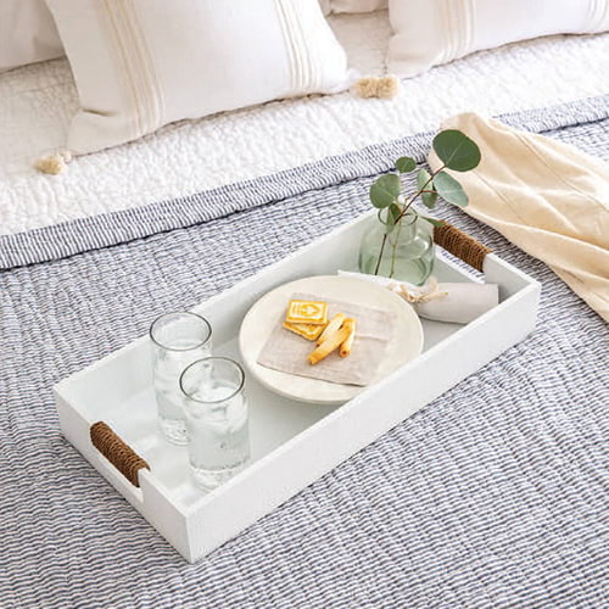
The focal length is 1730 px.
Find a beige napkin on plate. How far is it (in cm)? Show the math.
Position in the image: (334, 364)
Edge pixels: (258, 357), (390, 337)
Size in pixels = √((390 − 258)² + (357 − 337)²) = 134 px
Real size ≈ 15.2 cm
Depth = focal length × real size / size in pixels = 1730 × 15.2 / 134 = 196.2 cm
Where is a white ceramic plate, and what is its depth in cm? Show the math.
Position in the image: (339, 292)
Edge pixels: (239, 346), (419, 322)
Size in pixels = √((419 − 239)² + (346 − 322)²) = 182 px
Real size ≈ 21.1 cm
Depth = focal length × real size / size in pixels = 1730 × 21.1 / 182 = 200.6 cm
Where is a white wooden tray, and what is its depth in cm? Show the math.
Position in the image: (274, 415)
Edge pixels: (102, 474), (537, 288)
Size in pixels = √((537 − 102)² + (474 − 288)²) = 473 px
Real size ≈ 52.6 cm
Depth = focal length × real size / size in pixels = 1730 × 52.6 / 473 = 192.4 cm
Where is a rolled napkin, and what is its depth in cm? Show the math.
Position in the image: (441, 297)
Edge pixels: (339, 274), (495, 306)
Size in pixels = √((495 − 339)² + (306 − 274)²) = 159 px
Real size ≈ 18.8 cm
Depth = focal length × real size / size in pixels = 1730 × 18.8 / 159 = 204.6 cm
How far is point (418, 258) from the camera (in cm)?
209.4
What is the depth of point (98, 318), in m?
2.114
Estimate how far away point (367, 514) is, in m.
1.862
